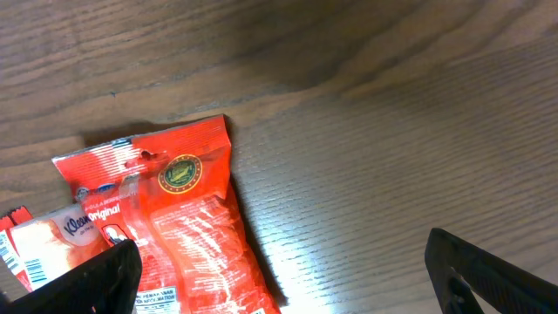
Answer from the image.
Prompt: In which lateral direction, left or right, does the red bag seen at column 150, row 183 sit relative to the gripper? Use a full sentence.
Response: Measured against the claw, the red bag seen at column 150, row 183 lies left.

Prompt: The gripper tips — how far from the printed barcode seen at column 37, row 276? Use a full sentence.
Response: From the end effector fingertips to the printed barcode seen at column 37, row 276 it is 155 millimetres.

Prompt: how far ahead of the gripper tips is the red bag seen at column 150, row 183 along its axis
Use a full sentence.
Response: In the pointing direction, the distance still to close between the jaws and the red bag seen at column 150, row 183 is 84 millimetres.

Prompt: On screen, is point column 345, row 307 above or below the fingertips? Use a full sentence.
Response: In the picture, point column 345, row 307 is below the fingertips.

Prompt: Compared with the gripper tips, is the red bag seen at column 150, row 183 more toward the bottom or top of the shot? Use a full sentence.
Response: The red bag seen at column 150, row 183 is closer to the top edge than the gripper tips.

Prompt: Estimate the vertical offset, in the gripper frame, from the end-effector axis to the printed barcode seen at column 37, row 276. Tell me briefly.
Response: The gripper should go 58 millimetres down.

